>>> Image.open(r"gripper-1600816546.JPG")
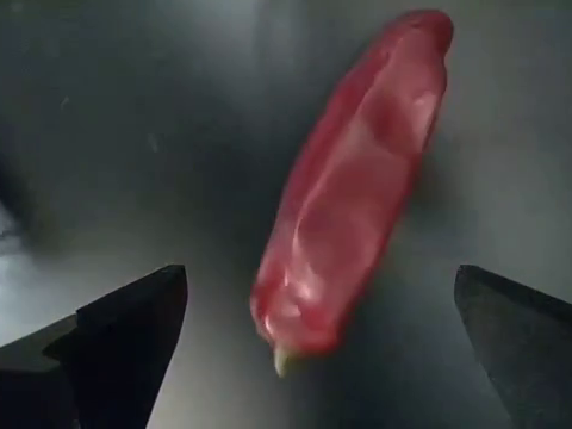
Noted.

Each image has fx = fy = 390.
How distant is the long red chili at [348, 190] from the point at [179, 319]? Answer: Around 6.1 centimetres, point to point.
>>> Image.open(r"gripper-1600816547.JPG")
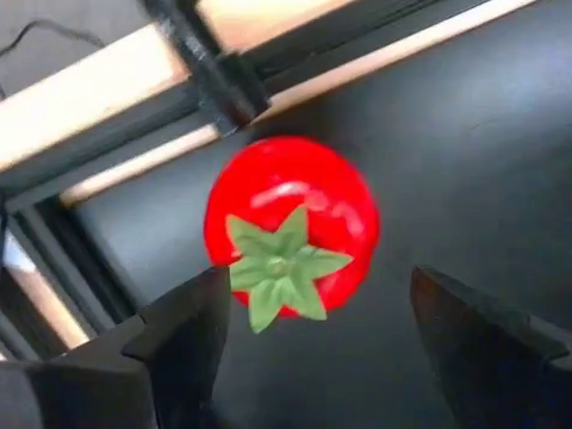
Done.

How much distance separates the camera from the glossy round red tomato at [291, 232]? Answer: 11.9 centimetres, roughly.
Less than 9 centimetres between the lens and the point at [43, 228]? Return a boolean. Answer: false
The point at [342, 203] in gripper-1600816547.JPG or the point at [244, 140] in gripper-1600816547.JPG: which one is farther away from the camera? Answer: Looks like the point at [244, 140] in gripper-1600816547.JPG.
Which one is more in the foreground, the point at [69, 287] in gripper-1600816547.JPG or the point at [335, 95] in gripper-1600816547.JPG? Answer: the point at [335, 95] in gripper-1600816547.JPG
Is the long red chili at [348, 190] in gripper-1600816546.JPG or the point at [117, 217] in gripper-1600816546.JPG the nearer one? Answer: The long red chili at [348, 190] in gripper-1600816546.JPG is closest.
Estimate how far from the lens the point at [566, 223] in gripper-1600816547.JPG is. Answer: Its depth is about 18.2 centimetres.
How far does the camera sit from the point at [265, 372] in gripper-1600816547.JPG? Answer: Roughly 22.7 centimetres.
